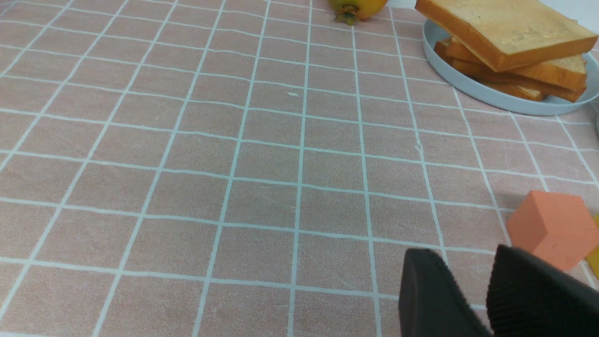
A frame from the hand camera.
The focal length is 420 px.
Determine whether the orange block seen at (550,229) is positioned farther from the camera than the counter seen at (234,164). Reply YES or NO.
NO
